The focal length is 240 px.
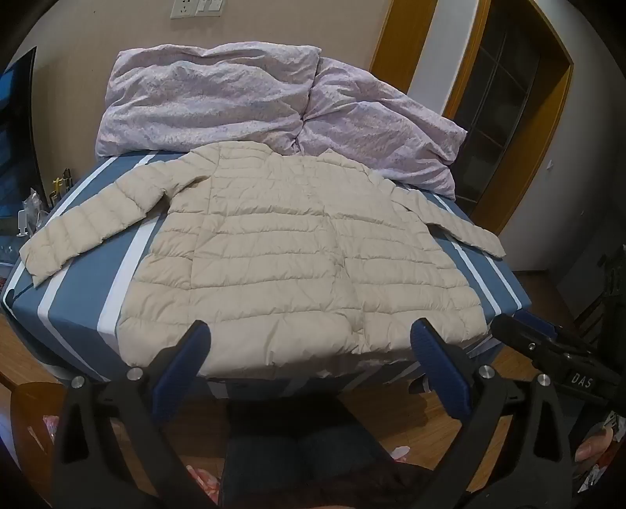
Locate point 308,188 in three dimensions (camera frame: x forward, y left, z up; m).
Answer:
(0.480, 0.006, 0.138)

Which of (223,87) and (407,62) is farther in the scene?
(407,62)

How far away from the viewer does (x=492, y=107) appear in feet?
3.521

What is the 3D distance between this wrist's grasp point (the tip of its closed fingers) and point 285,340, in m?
0.105

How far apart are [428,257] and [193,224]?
40.2 cm

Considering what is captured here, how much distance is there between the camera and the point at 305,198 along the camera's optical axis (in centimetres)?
43.1

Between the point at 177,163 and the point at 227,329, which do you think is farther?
the point at 177,163

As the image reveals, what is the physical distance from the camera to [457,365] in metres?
0.070

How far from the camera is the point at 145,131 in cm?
47.9

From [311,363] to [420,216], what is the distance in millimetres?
430

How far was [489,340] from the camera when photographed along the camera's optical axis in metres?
0.505

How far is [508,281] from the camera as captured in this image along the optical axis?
0.490m

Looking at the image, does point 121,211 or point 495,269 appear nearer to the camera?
point 121,211

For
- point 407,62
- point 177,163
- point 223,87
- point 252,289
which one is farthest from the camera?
point 407,62

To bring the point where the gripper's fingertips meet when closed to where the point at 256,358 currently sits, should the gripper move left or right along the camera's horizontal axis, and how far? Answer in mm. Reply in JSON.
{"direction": "left", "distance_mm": 52}

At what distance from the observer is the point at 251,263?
28.5 centimetres

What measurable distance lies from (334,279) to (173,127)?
59.8 centimetres

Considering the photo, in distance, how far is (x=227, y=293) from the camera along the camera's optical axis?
247mm

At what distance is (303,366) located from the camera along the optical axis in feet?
0.738

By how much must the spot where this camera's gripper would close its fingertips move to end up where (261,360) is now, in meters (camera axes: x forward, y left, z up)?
(0.080, 0.047, -0.065)

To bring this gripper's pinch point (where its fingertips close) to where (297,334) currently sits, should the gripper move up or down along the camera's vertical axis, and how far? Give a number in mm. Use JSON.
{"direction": "down", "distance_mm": 42}

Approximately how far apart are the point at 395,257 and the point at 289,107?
0.514 m

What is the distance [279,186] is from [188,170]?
0.193 meters

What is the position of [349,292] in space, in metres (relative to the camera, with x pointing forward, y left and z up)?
(0.281, -0.045, -0.043)

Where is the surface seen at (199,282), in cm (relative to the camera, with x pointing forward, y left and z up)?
(25.1, 12.7, -3.0)

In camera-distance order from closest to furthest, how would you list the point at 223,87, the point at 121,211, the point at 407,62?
1. the point at 121,211
2. the point at 223,87
3. the point at 407,62

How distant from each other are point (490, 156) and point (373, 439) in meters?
1.921
